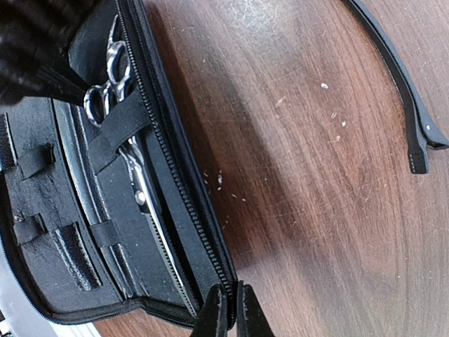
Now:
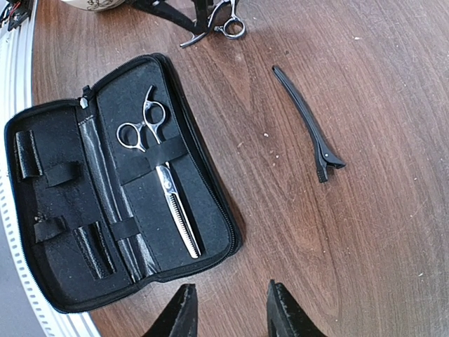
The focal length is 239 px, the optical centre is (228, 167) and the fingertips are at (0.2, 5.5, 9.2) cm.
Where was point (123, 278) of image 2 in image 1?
[111, 293]
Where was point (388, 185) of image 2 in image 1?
out of view
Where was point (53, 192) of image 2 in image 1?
[29, 184]
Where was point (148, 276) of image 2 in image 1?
[137, 296]
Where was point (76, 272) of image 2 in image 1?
[60, 279]
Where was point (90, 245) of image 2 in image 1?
[69, 253]
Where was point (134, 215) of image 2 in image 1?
[111, 218]
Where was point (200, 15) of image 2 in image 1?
out of view
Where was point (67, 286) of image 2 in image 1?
[54, 293]
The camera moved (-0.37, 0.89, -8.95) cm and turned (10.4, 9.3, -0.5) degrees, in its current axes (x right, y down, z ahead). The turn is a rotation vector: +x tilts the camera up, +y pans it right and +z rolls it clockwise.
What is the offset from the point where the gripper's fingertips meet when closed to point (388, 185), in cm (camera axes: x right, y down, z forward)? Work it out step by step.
Match in image 1: out of view, so can't triangulate
Depth by eye ~ 19.4 cm
Right of the camera ~ 15.5 cm
Down from the camera ~ 1.8 cm
Offset = (right, down, depth) - fingertips = (15.5, 1.8, 19.4) - (0.2, 5.5, 9.2) = (15.3, -3.7, 10.2) cm
Between the fingers? no
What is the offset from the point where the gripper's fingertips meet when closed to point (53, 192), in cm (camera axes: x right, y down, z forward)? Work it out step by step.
Match in image 1: (29, 184)
Lens distortion: too large to triangulate
Depth by eye ~ 19.4 cm
Right of the camera ~ -17.5 cm
Down from the camera ~ 2.5 cm
Offset = (right, down, depth) - fingertips = (-17.5, 2.5, 19.4) - (0.2, 5.5, 9.2) = (-17.7, -3.0, 10.2) cm
Between the fingers? no
